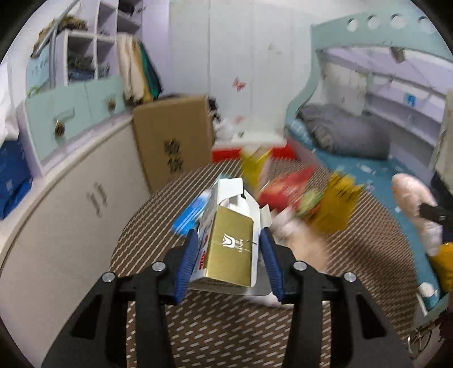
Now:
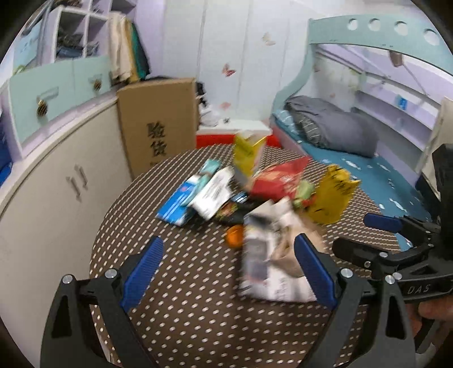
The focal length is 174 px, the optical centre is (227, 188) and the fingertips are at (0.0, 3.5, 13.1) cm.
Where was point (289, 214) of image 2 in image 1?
[291, 223]
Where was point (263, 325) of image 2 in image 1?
[264, 329]
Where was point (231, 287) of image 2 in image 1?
[236, 292]
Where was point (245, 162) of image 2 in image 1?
[251, 176]
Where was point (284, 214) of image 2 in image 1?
[286, 223]
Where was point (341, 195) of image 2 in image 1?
[345, 201]
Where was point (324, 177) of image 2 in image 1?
[328, 185]
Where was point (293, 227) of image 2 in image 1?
[295, 234]
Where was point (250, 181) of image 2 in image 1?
[257, 193]
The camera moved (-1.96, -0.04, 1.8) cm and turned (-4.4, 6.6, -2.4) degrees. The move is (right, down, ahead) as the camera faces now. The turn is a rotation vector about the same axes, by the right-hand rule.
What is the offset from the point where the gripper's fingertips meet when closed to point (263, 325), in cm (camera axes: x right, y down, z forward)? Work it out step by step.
In image 1: (264, 329)
Lens distortion: noticeable, but triangulation still works here
Without the rotation = (264, 329) rotated by (4.4, -6.6, 2.4) degrees = (237, 307)
Disparity in x = 237 − 263 = -26 px
Pixels from centre = 237 − 227 = 10 px
Depth = (focal length × move right − pixels from centre × move ahead) ÷ disparity = (174 × (-1.96) − 10 × 1.8) ÷ (-26) = (-341.04 − 18) ÷ (-26) = -359.04 ÷ (-26) = 13.8 cm
Right of the camera ≈ 3.8 cm
Down from the camera ≈ 14.3 cm
From the fingertips = (right, down, depth) − fingertips = (3.8, 14.3, 13.8) − (0.0, 3.5, 13.1) = (3.8, 10.8, 0.7) cm
Would closing now pinch that exact spot? no
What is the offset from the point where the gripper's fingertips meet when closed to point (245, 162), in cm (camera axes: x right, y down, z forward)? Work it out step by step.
In image 1: (251, 176)
Lens distortion: small
Without the rotation = (251, 176) rotated by (4.4, -6.6, 2.4) degrees = (232, 163)
Disparity in x = 232 − 245 = -13 px
Pixels from centre = 232 − 227 = 5 px
Depth = (focal length × move right − pixels from centre × move ahead) ÷ disparity = (174 × (-1.96) − 5 × 1.8) ÷ (-13) = (-341.04 − 9) ÷ (-13) = -350.04 ÷ (-13) = 26.9 cm
Right of the camera = (x − centre x) × depth ÷ focal length = (245 − 227) × 26.9 ÷ 174 = 2.8 cm
Down from the camera = (y − centre y) × depth ÷ focal length = (162 − 188) × 26.9 ÷ 174 = -4.0 cm
From the fingertips = (right, down, depth) − fingertips = (2.8, -4.0, 26.9) − (0.0, 3.5, 13.1) = (2.8, -7.5, 13.8) cm
Would closing now pinch that exact spot? no
